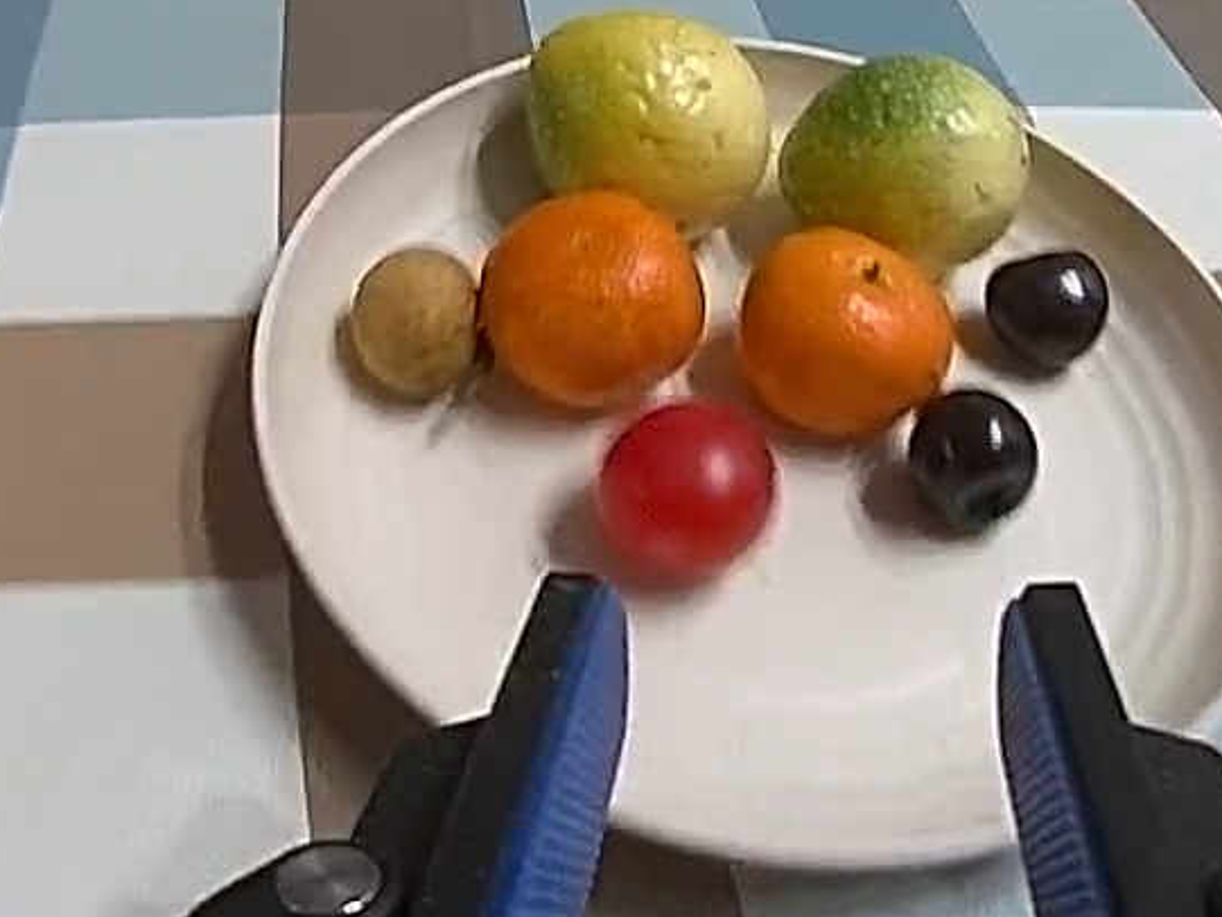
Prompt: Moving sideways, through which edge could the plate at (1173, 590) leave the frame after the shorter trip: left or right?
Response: right

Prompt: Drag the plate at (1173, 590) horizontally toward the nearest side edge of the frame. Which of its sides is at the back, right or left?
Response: left

